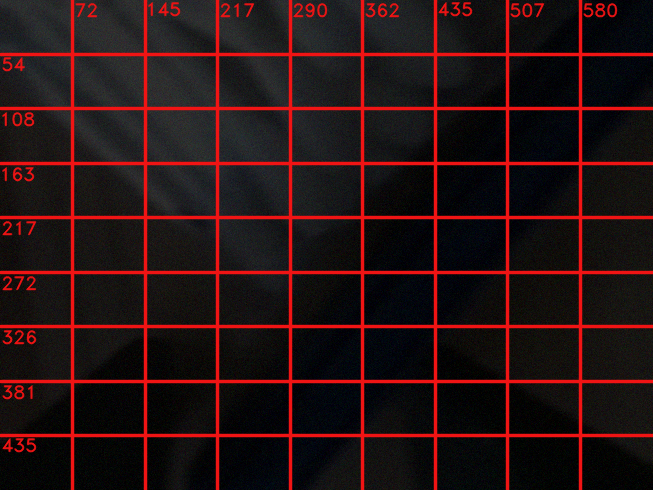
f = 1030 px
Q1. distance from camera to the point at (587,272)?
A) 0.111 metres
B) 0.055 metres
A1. A

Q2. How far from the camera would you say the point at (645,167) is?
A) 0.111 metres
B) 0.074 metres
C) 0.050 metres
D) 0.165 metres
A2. A

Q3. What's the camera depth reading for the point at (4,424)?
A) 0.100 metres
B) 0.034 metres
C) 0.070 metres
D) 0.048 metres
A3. A

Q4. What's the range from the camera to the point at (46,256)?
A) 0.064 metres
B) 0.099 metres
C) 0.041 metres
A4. B

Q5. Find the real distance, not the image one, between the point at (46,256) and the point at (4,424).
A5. 0.018 metres.

